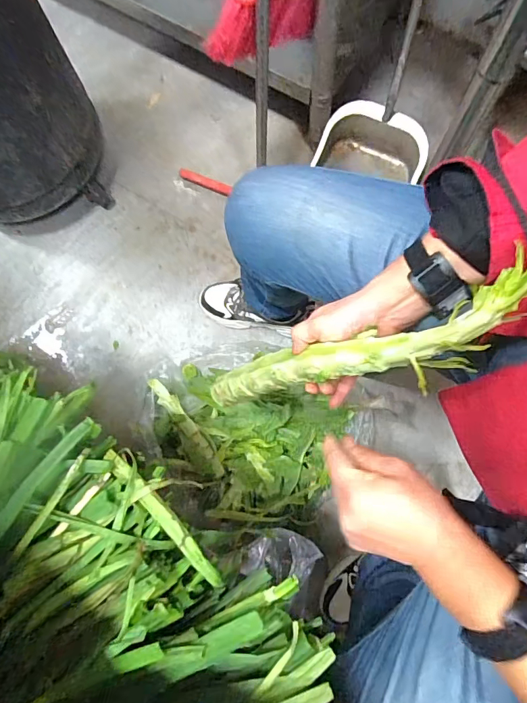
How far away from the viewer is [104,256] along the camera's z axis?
1042 mm

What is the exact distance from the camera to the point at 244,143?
108.9 cm

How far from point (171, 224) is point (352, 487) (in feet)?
2.910

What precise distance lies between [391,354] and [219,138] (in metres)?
0.937

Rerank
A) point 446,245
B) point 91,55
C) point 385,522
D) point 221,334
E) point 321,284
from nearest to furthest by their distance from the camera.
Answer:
point 385,522, point 446,245, point 321,284, point 221,334, point 91,55

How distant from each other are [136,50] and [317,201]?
1.056 m

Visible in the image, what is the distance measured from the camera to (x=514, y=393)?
0.331m

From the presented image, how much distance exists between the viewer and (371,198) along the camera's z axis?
1.408ft

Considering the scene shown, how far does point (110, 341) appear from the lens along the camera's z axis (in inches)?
39.80

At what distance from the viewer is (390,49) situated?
39.16 inches

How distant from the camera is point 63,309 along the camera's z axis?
1021 millimetres

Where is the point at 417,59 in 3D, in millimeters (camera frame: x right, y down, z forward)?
(418, -789, 1135)

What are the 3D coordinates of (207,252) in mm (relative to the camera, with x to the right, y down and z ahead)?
(-133, -239, 1022)

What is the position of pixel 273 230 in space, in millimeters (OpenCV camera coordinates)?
(11, -131, 454)

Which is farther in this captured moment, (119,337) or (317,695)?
(119,337)

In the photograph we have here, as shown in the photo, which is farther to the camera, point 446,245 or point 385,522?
point 446,245

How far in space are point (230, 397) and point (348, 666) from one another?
34.1cm

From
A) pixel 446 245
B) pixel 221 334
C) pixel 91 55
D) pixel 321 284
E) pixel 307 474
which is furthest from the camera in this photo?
pixel 91 55

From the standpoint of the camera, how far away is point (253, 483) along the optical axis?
80.6cm

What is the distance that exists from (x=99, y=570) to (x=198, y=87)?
1.182 meters

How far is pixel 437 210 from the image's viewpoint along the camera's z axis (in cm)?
37.5

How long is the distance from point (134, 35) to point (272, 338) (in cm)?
92.2

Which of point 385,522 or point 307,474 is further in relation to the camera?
point 307,474
